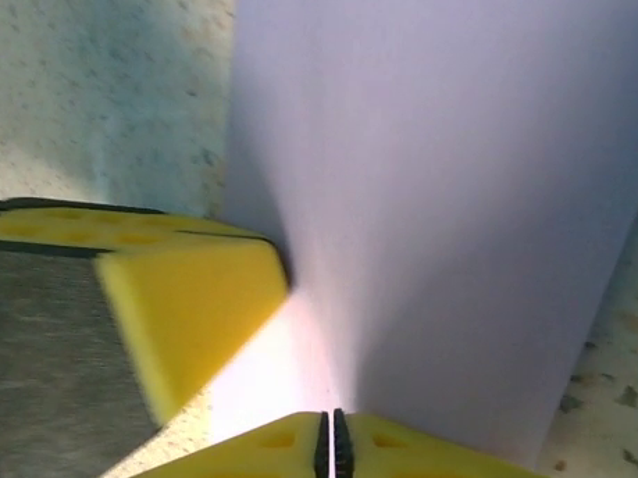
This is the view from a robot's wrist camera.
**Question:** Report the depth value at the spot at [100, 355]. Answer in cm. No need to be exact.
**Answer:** Approx. 10 cm

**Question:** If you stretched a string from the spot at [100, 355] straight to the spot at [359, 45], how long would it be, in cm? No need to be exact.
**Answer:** Approx. 7 cm

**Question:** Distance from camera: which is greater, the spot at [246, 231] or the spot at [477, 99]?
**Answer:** The spot at [246, 231]

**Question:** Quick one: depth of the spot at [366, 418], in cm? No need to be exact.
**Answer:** Approx. 8 cm

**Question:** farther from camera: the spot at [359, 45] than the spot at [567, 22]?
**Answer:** Yep

